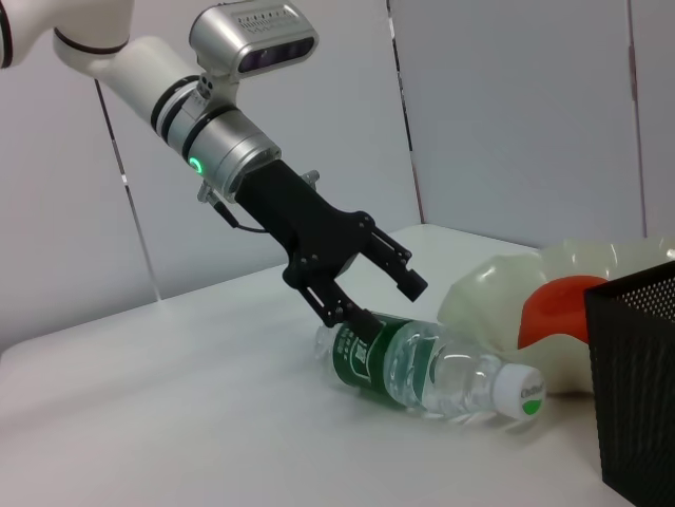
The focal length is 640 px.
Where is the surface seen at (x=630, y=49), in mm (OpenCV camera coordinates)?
(250, -181, 566)

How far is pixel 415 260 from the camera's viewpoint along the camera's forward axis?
0.798 m

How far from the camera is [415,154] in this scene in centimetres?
94.3

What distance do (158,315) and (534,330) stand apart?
0.496 meters

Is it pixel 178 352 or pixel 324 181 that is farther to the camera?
pixel 324 181

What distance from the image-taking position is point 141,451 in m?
0.473

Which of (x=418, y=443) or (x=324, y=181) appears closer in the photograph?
(x=418, y=443)

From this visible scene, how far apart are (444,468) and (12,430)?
37.9cm

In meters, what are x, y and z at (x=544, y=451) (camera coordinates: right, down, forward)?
(0.118, 0.116, 0.381)

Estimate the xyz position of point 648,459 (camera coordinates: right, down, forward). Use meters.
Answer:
(0.142, 0.096, 0.302)

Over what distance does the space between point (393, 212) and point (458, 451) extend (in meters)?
0.591

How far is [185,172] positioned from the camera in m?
0.843

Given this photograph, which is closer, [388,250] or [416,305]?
[388,250]

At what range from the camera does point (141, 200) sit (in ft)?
2.728

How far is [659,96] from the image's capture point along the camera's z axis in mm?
554

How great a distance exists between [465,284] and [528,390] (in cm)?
15.5

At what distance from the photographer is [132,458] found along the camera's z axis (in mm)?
465

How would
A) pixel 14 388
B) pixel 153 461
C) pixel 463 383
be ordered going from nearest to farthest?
pixel 463 383, pixel 153 461, pixel 14 388

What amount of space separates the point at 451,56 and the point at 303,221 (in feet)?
1.524

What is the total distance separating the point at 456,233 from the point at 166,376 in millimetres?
452

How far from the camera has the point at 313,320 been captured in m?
0.664

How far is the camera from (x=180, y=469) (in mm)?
438

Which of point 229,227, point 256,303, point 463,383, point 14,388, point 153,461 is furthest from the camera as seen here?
point 229,227
